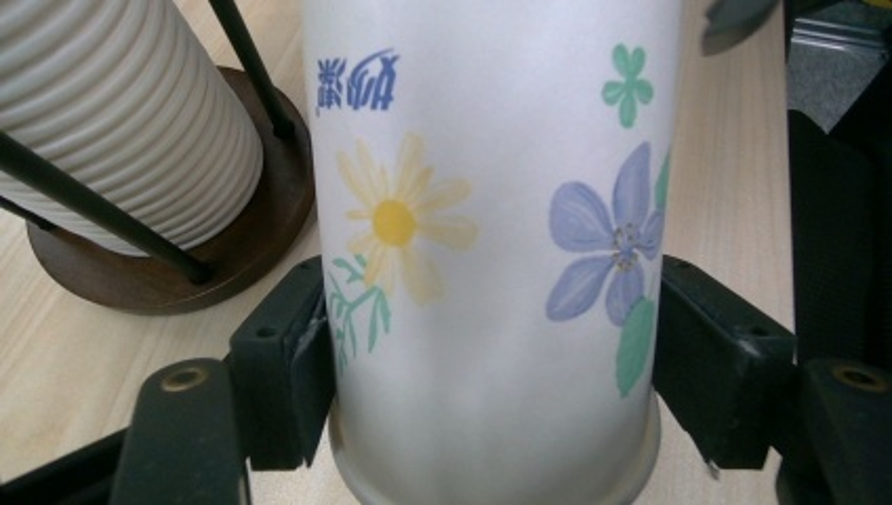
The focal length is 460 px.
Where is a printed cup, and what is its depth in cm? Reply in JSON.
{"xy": [491, 104], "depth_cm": 4.7}
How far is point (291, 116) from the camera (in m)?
0.18
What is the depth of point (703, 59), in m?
0.22
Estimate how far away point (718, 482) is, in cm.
14.7
